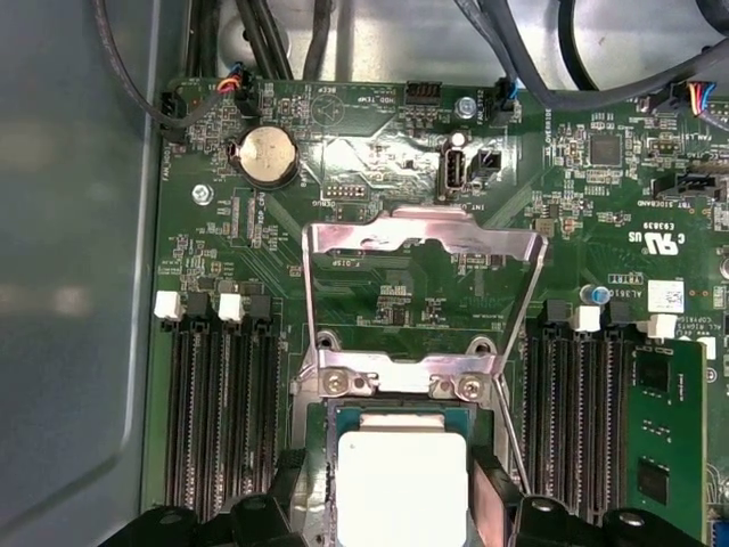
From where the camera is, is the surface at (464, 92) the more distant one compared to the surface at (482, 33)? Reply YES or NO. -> YES
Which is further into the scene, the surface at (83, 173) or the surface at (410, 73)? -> surface at (410, 73)
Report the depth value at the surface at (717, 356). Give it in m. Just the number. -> 0.160
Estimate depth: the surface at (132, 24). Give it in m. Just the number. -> 0.145
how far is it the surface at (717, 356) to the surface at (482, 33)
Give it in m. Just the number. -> 0.140
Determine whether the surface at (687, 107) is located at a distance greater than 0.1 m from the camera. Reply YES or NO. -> YES
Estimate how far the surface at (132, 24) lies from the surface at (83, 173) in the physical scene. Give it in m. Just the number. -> 0.057
